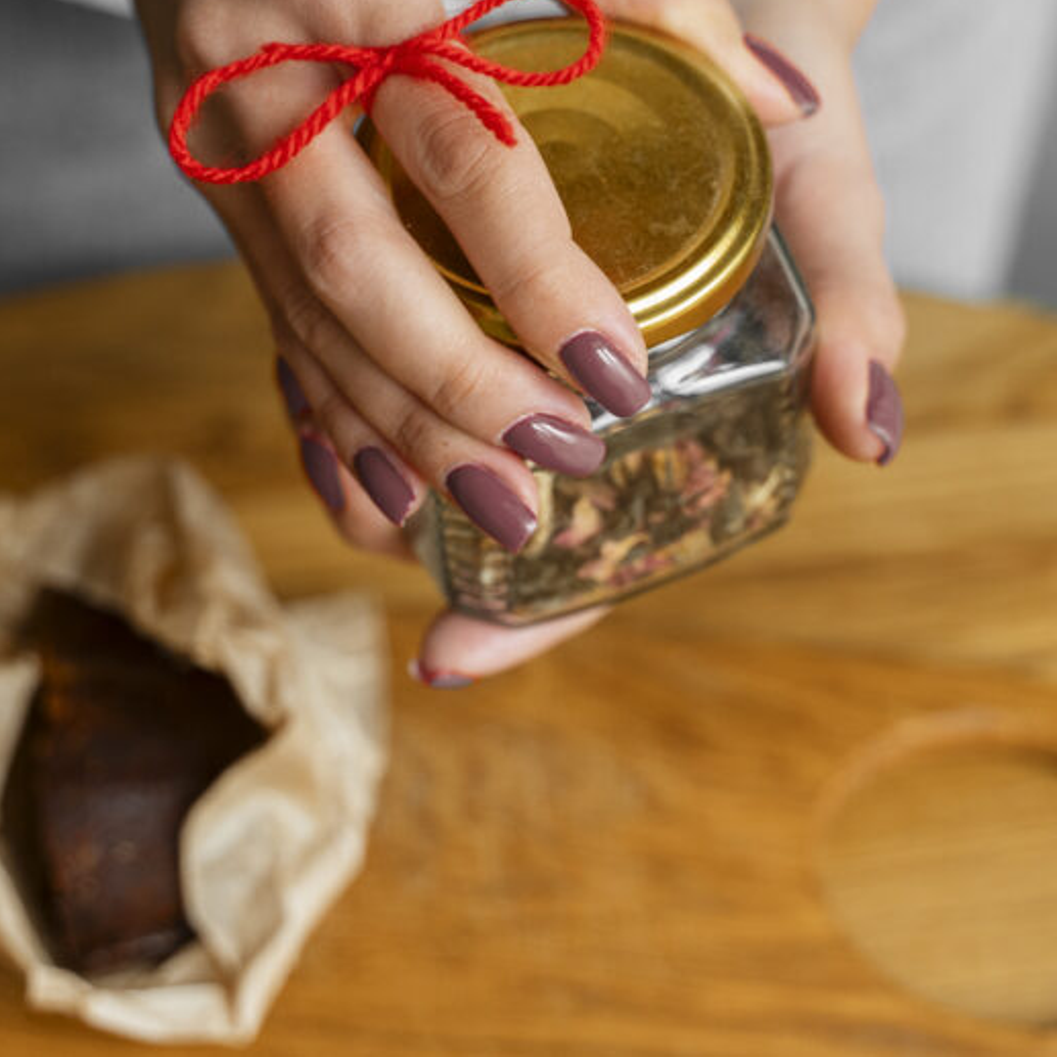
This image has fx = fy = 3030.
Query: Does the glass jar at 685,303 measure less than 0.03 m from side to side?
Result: Nope
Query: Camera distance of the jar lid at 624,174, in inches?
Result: 19.3
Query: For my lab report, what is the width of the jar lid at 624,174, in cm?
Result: 6.7
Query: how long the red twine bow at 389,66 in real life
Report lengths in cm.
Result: 7.3
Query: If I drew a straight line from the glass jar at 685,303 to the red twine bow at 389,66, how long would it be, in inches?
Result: 2.5
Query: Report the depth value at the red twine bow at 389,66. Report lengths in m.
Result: 0.492
